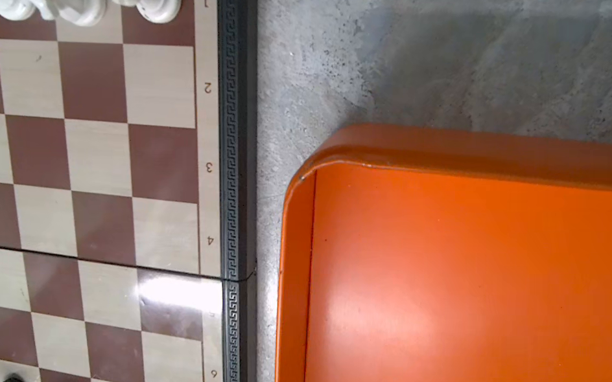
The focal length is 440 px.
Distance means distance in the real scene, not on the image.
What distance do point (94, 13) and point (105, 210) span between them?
0.262 feet

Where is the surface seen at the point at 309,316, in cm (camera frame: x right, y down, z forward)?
(0.2, 5.5, 20.7)

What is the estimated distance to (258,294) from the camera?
21.4cm

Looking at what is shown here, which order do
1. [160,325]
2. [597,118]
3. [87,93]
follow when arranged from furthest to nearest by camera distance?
[160,325] > [87,93] > [597,118]

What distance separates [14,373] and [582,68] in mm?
304

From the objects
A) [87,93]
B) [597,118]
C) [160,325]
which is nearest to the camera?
[597,118]

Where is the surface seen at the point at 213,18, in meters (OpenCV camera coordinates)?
(-0.036, -0.064, 0.171)

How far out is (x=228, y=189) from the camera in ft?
0.614

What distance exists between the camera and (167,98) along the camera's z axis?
18.3 centimetres

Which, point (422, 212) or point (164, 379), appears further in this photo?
point (164, 379)

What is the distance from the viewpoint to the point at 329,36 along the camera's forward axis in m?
0.177

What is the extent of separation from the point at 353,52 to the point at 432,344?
124mm

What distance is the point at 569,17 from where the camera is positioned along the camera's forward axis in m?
0.156

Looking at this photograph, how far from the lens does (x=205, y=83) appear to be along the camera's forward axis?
178 millimetres

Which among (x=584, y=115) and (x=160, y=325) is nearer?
(x=584, y=115)

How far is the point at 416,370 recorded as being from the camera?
0.202 m

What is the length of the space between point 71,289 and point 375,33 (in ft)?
0.597

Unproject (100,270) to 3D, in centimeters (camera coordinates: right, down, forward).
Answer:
(-9.7, 3.5, 21.2)

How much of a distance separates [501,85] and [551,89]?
0.018 metres

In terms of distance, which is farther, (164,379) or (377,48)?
(164,379)

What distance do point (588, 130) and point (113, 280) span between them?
21.3 centimetres

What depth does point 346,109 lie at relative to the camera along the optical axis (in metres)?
0.182

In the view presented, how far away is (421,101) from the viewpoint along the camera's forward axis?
17.5 cm
